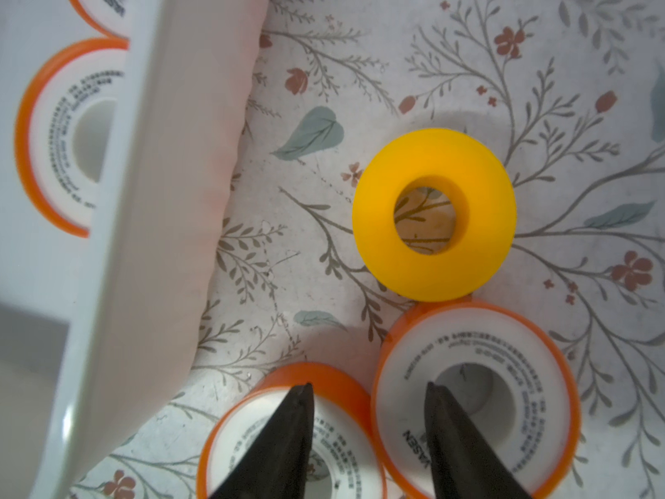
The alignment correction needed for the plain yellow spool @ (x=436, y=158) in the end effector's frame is 0.024 metres to the right and 0.069 metres up.
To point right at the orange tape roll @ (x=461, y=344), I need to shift 0.033 metres to the right and 0.013 metres up.
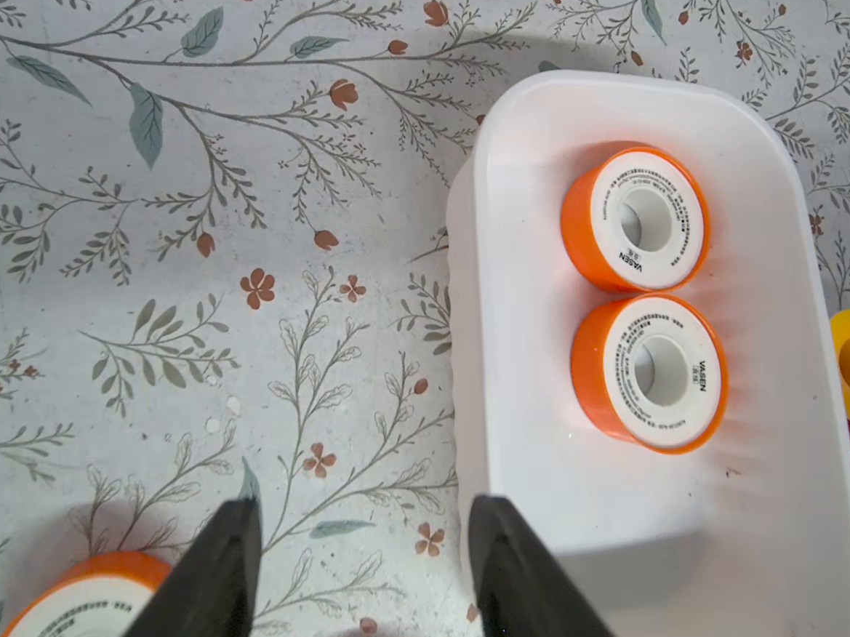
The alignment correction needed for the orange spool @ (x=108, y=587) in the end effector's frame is 0.099 metres to the left and 0.097 metres down.
